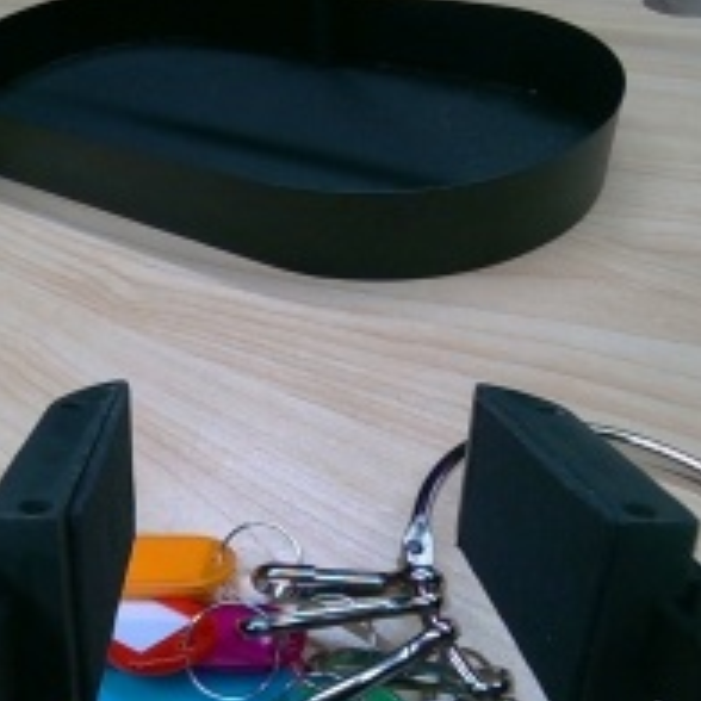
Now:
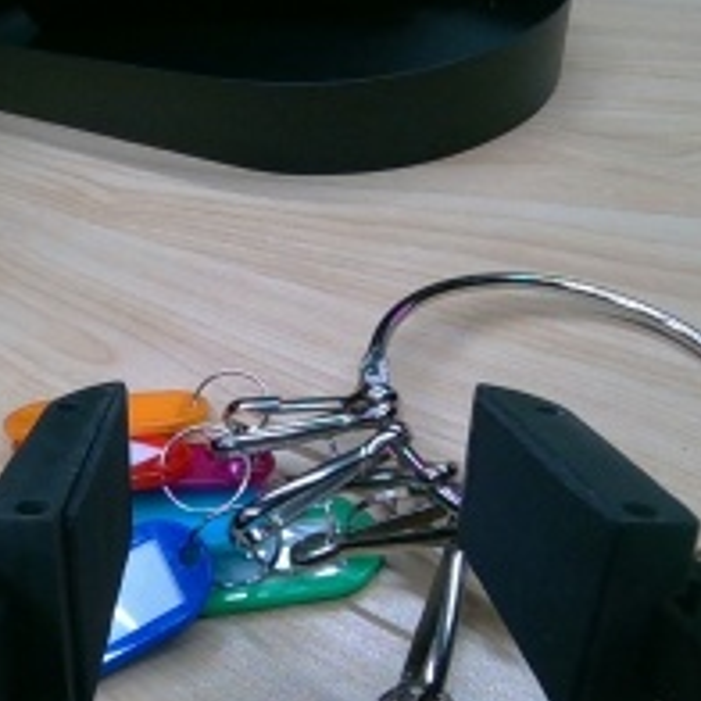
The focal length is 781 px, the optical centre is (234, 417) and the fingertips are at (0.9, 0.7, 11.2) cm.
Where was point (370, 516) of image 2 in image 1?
out of view
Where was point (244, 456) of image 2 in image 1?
[276, 632]
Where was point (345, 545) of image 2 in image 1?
out of view
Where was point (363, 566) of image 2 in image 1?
out of view
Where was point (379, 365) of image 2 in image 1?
[424, 541]
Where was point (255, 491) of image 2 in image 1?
[286, 681]
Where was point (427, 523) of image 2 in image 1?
out of view
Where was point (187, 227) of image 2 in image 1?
[214, 333]
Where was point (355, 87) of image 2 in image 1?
[394, 198]
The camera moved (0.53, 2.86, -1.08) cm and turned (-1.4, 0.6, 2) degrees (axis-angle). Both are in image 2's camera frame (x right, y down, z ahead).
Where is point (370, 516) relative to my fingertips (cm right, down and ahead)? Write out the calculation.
In image 1: out of view, so can't triangulate
Depth by eye ≈ 14.5 cm
Right of the camera = (x - centre x) × depth / focal length = (370 - 234) × 14.5 / 781 = 2.5 cm
Down from the camera = (y - centre y) × depth / focal length = (516 - 417) × 14.5 / 781 = 1.8 cm
Offset = (right, down, depth) - fingertips = (2.5, 1.8, 14.5) - (0.9, 0.7, 11.2) = (1.6, 1.1, 3.3) cm
Would closing now pinch that exact spot? no
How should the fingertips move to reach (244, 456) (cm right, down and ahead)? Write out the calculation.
In image 1: (276, 632)
Lens distortion: small
Corrected for the turn = (276, 632) rotated by (1.4, -0.6, -2) degrees = (275, 610)
Disparity in y = 610 - 456 = 154 px
Pixels from centre = 610 - 417 = 193 px
Depth = (focal length × move down - pixels from centre × move ahead) / disparity = (781 × 2.86 - 193 × (-1.08)) / 154 = (2233.66 - (-208.44)) / 154 = 2442.1 / 154 = 15.9 cm
Right of the camera = (x - centre x) × depth / focal length = (244 - 234) × 15.9 / 781 = 0.2 cm
Down from the camera = (y - centre y) × depth / focal length = (456 - 417) × 15.9 / 781 = 0.8 cm
Offset = (right, down, depth) - fingertips = (0.2, 0.8, 15.9) - (0.9, 0.7, 11.2) = (-0.7, 0.1, 4.7) cm
Would closing now pinch that exact spot? no
